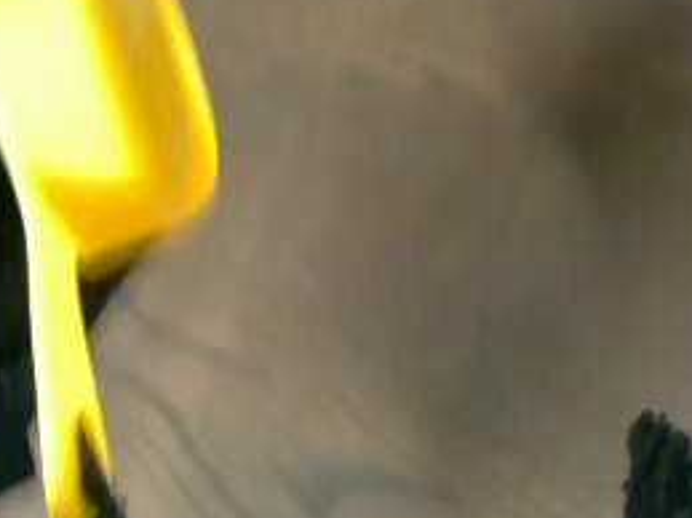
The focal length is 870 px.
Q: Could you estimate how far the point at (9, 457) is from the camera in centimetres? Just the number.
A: 18.3
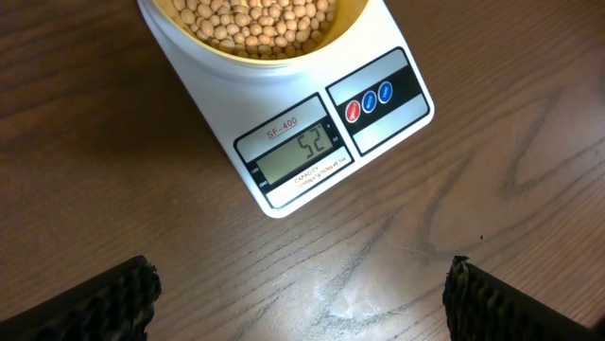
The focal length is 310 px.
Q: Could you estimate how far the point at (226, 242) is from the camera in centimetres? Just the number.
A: 21.9
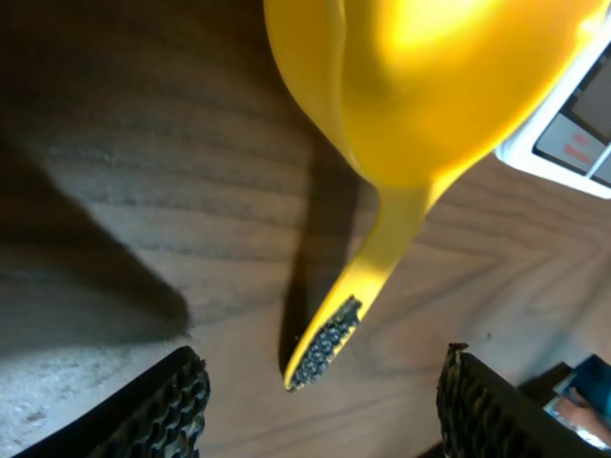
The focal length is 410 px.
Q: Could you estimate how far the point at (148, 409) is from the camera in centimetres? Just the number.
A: 6.9
